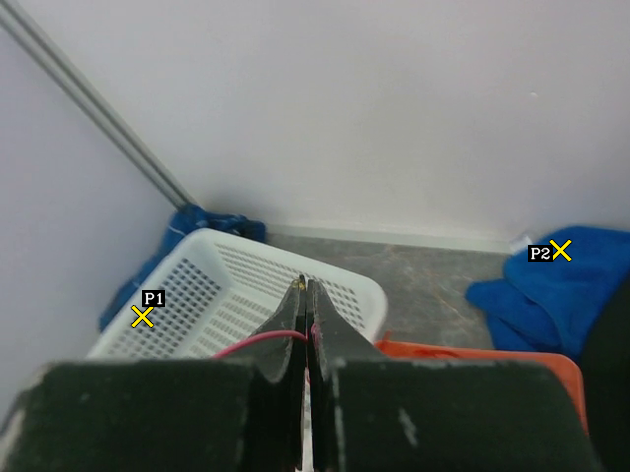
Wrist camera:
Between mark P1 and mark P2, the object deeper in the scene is mark P1.
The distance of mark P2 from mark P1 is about 53.0 centimetres.
